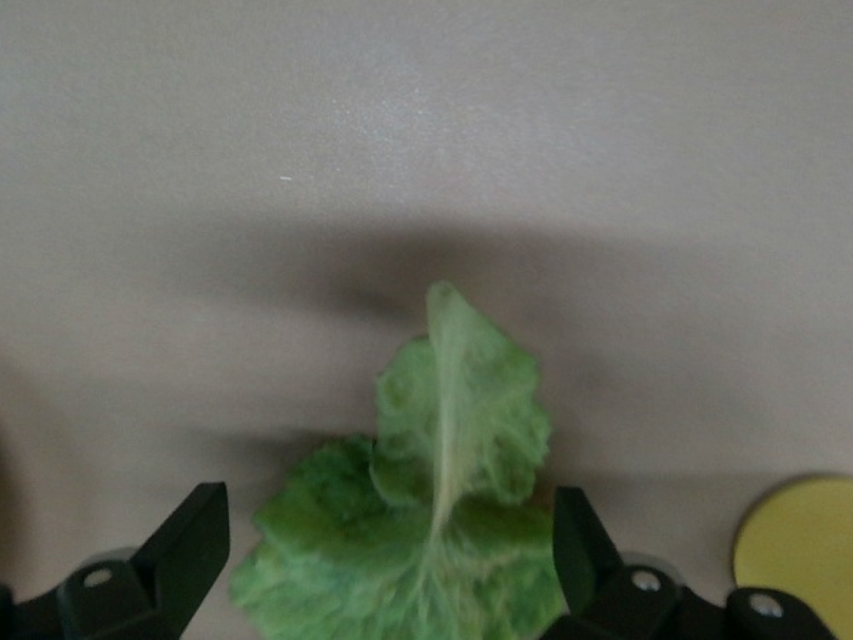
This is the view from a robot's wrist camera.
To guard the lettuce leaf at pixel (430, 526) against a sideways collision with the yellow disc at pixel (809, 540), on which side of the lettuce leaf at pixel (430, 526) should a bumper go, left or right? right
If the wrist camera were aimed at the yellow disc at pixel (809, 540), which way should it pan to aim at the lettuce leaf at pixel (430, 526), right or left? left
